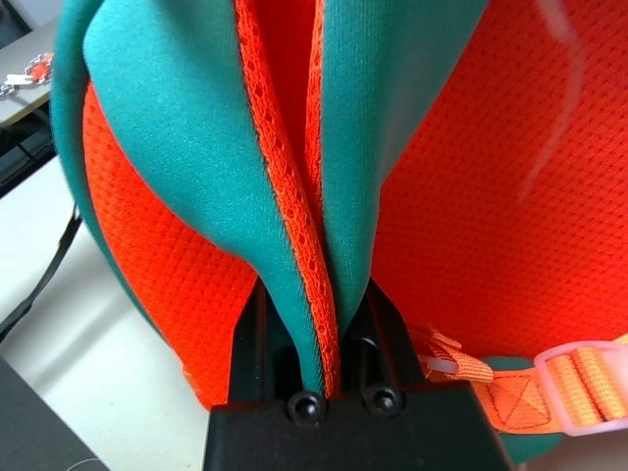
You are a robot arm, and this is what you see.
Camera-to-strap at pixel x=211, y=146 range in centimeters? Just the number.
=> 7.2
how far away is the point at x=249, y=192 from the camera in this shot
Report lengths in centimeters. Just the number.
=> 7.4
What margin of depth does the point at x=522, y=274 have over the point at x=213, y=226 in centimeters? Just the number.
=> 7.5
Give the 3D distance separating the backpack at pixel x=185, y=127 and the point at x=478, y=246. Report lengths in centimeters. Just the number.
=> 12.4
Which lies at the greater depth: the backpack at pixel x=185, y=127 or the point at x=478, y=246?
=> point at x=478, y=246
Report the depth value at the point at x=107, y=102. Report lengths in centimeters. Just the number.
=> 7.4
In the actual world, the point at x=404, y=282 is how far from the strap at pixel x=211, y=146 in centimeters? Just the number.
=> 9.8
